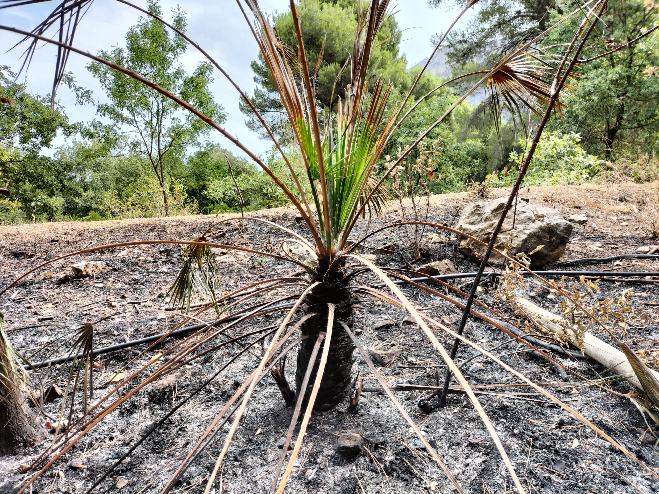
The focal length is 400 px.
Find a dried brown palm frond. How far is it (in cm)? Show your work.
Pixel: (524, 85)
Edges: (489, 101), (572, 75)
Span in the image = √((572 − 489)² + (101 − 75)²) = 87 px
Real span ≈ 30.1 cm
Depth = focal length × real span / span in the image = 400 × 30.1 / 87 = 138.4 cm
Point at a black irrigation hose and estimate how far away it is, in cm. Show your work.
Pixel: (141, 340)
Edges: (25, 367), (292, 304)
Span in the image = √((292 − 25)² + (367 − 304)²) = 274 px
Real span ≈ 107.9 cm
Depth = focal length × real span / span in the image = 400 × 107.9 / 274 = 157.5 cm
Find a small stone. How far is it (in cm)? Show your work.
Pixel: (438, 268)
Edges: (416, 269), (454, 266)
Span in the image = √((454 − 416)² + (269 − 266)²) = 38 px
Real span ≈ 19.9 cm
Depth = focal length × real span / span in the image = 400 × 19.9 / 38 = 209.5 cm
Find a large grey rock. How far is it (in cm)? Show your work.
Pixel: (524, 231)
Edges: (458, 224), (568, 236)
Span in the image = √((568 − 458)² + (236 − 224)²) = 111 px
Real span ≈ 60.1 cm
Depth = focal length × real span / span in the image = 400 × 60.1 / 111 = 216.6 cm
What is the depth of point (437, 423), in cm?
122.0
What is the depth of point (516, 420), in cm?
121.1
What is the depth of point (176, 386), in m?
1.418
